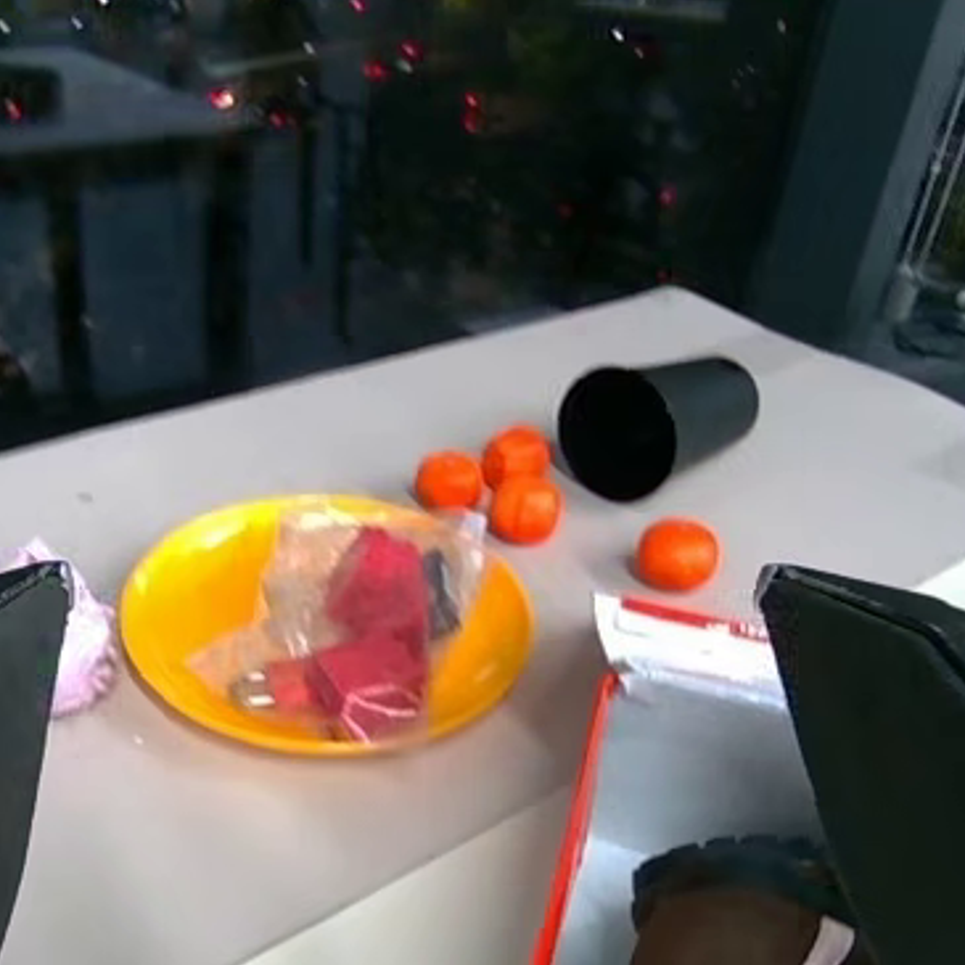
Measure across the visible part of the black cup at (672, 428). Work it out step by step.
True size ≈ 12.1 cm
Edges: (558, 440), (756, 420)
Size in the image = sqrt((756 - 558)^2 + (440 - 420)^2) = 199 px
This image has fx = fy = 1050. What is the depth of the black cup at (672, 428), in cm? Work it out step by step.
Distance from the camera = focal length * true size / size in the image = 1050 * 12.1 / 199 = 63.8 cm
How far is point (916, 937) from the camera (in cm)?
7.8
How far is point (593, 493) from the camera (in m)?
0.631
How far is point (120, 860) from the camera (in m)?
0.394
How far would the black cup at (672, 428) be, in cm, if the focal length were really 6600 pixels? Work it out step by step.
Distance from the camera = focal length * true size / size in the image = 6600 * 12.1 / 199 = 401.3 cm
